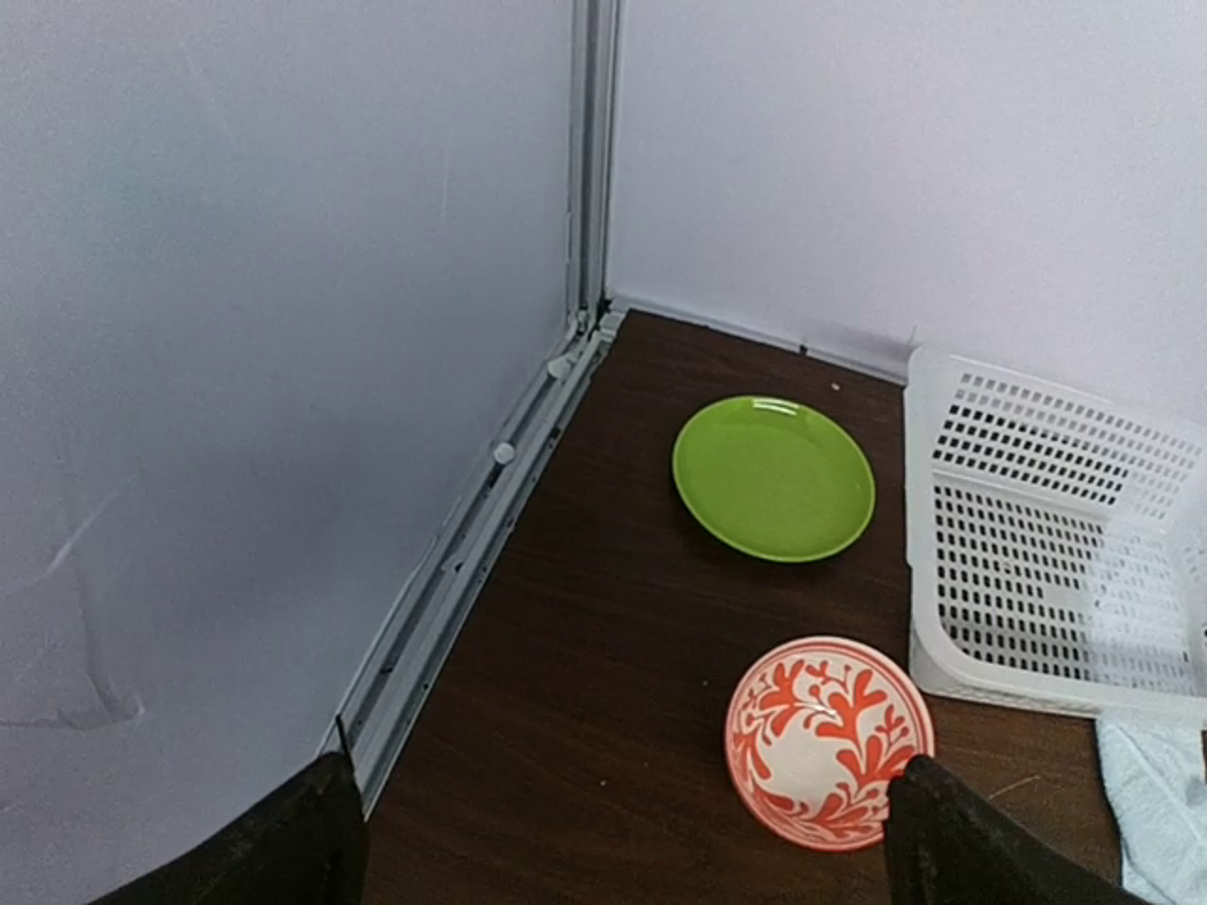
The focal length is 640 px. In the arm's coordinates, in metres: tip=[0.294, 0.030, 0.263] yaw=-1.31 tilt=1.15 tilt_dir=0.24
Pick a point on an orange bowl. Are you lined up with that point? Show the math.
Orange bowl: at (826, 717)
Spot straight below the gripper: (593, 892)
Offset right in the image ≈ 0.131 m
Offset up in the image ≈ 0.094 m
Image right, in the arm's axes = (cos(yaw), sin(yaw)) = (cos(-1.31), sin(-1.31)) = (0.258, -0.966)
Image up, in the arm's axes = (-sin(yaw), cos(yaw)) = (0.966, 0.258)
Move = offset right · image right + offset up · image up = 0.131 · (0.258, -0.966) + 0.094 · (0.966, 0.258) = (0.125, -0.102) m
New position = tip + move = (0.294, 0.030) + (0.125, -0.102) = (0.419, -0.072) m
Length of the move = √(0.125² + (-0.102)²) = 0.161 m
Lined up (within 0.02 m)? 0.161 ≥ 0.02, so no
